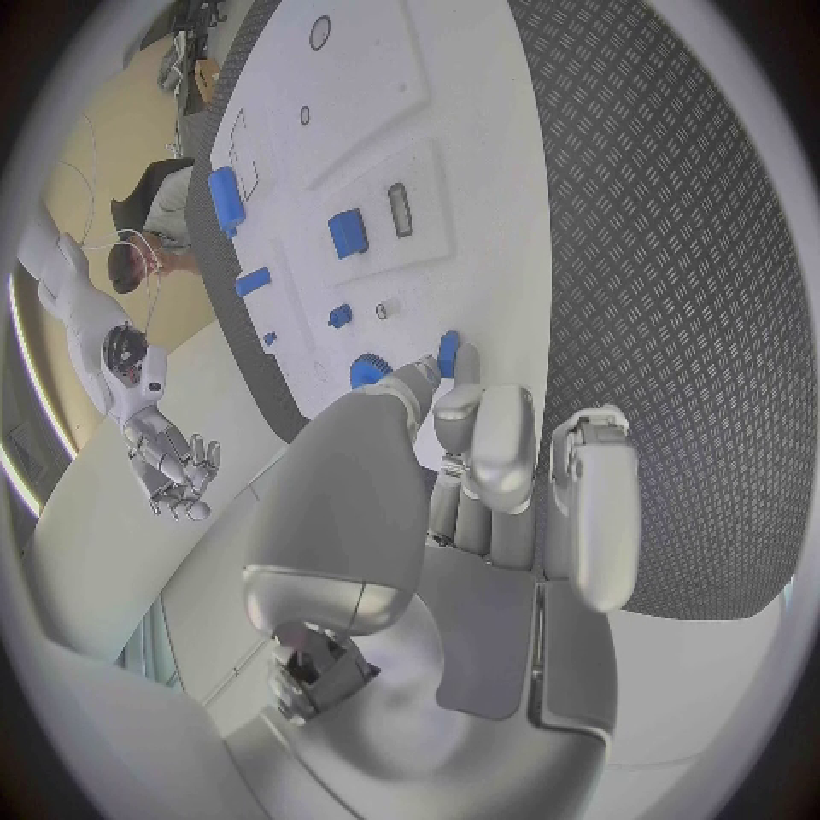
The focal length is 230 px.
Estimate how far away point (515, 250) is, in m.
0.10
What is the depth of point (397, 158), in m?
0.10
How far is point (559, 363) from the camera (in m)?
0.12
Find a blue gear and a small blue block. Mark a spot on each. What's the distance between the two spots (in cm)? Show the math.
Blue gear: at (368, 368), depth ≈ 19.4 cm
Small blue block: at (349, 234), depth ≈ 12.1 cm
Offset across the image ≈ 5.5 cm
Depth offset = 19.4 − 12.1 = 7.3 cm
Distance = √(offset across the image² + depth offset²) = √(5.5² + 7.3²) = 9.1 cm
